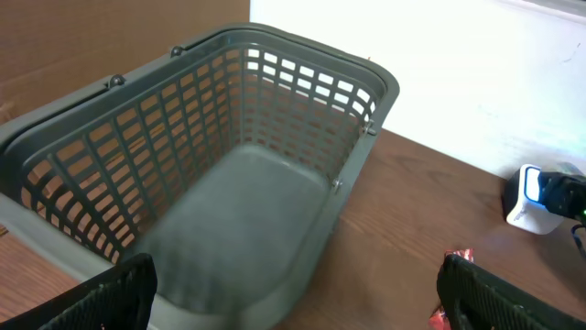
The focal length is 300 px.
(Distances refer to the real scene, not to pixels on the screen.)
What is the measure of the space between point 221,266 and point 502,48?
2.166ft

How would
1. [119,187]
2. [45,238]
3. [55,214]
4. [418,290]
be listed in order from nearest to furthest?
[45,238]
[55,214]
[119,187]
[418,290]

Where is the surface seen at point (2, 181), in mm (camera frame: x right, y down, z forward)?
(-249, 14, 250)

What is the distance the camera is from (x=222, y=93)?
0.515 meters

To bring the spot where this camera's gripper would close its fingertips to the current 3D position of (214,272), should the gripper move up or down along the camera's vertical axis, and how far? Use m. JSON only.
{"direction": "down", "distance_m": 0.129}

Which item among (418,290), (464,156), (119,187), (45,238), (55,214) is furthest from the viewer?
(464,156)

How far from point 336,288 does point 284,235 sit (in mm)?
122

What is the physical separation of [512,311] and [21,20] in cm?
55.8

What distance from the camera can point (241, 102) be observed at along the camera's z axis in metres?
0.560

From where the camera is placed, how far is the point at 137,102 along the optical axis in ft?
1.195

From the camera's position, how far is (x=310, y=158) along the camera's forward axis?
593 mm

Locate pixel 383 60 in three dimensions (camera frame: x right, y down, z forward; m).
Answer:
(0.206, -0.245, 0.697)

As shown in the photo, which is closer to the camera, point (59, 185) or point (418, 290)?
point (59, 185)

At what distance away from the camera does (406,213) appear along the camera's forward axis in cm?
61.7

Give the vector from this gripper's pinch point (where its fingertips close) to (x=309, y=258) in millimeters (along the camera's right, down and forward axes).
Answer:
(11, 37, 131)

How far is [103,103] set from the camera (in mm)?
324

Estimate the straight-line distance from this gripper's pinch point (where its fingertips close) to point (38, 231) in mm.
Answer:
211

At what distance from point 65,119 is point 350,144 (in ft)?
1.267

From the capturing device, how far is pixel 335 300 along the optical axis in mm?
476

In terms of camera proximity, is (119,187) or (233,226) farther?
(233,226)

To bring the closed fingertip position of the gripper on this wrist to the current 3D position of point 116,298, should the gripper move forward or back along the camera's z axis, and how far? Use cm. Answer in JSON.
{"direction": "back", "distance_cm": 1.7}

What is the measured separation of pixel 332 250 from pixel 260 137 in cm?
26.7

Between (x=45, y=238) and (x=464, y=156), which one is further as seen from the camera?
(x=464, y=156)

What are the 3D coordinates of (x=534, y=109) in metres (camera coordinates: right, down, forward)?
(0.498, -0.116, 0.614)

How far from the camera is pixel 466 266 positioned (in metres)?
0.083

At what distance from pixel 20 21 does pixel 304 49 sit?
38.0cm

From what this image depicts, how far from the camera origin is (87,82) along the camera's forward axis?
0.487m
